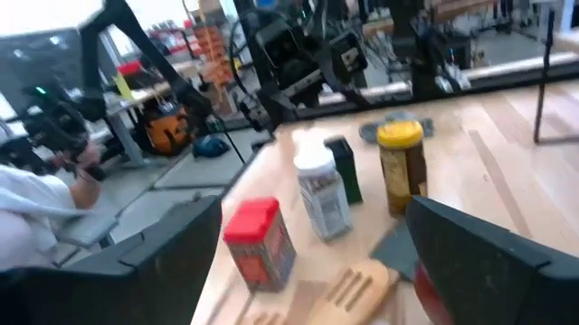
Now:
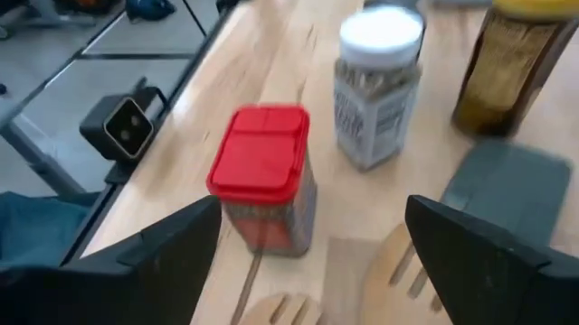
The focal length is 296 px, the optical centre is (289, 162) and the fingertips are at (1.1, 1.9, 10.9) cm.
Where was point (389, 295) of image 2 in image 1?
[325, 306]
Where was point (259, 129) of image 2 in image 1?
[249, 209]
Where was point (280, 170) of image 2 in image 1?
[257, 226]
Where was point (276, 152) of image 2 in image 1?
[256, 219]
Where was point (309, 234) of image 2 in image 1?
[286, 278]
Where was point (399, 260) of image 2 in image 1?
[335, 285]
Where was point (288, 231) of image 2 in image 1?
[264, 265]
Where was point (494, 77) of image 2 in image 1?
[392, 179]
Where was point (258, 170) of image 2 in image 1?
[246, 227]
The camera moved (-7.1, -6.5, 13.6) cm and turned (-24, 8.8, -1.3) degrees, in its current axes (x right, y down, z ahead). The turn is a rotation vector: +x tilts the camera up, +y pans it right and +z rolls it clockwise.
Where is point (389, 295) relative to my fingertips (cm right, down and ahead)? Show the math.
Same point in image 1: (325, 306)
Lens distortion: small
Without the rotation = (325, 306) rotated by (24, -8.8, 1.3) degrees = (276, 172)
Shift in y = 172 - 295 = -123 px
Pixels from centre = 172 - 162 = 10 px
Depth = (focal length * move down - pixels from centre * move ahead) / shift = (296 * (-6.5) - 10 * 13.6) / (-123) = (-1924 - 136) / (-123) = -2060 / (-123) = 16.7 cm
Right of the camera = (x - centre x) * depth / focal length = (389 - 289) * 16.7 / 296 = 5.6 cm
Down from the camera = (y - centre y) * depth / focal length = (295 - 162) * 16.7 / 296 = 7.5 cm
Offset = (right, down, depth) - fingertips = (5.6, 7.5, 16.7) - (1.1, 1.9, 10.9) = (4.5, 5.6, 5.8) cm
Would the fingertips close on that exact spot? no
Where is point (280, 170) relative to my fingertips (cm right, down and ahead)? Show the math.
Same point in image 1: (257, 226)
Lens distortion: small
Without the rotation = (257, 226) rotated by (24, -8.8, 1.3) degrees = (209, 99)
Shift in x = 209 - 280 = -71 px
Pixels from centre = 209 - 289 = -80 px
Depth = (focal length * move right - pixels from centre * move ahead) / shift = (296 * (-7.1) - (-80) * 13.6) / (-71) = (-2101.6 - (-1088)) / (-71) = -1013.6 / (-71) = 14.3 cm
Right of the camera = (x - centre x) * depth / focal length = (280 - 289) * 14.3 / 296 = -0.4 cm
Down from the camera = (y - centre y) * depth / focal length = (170 - 162) * 14.3 / 296 = 0.4 cm
Offset = (right, down, depth) - fingertips = (-0.4, 0.4, 14.3) - (1.1, 1.9, 10.9) = (-1.5, -1.5, 3.4) cm
Would the fingertips close on that exact spot? no
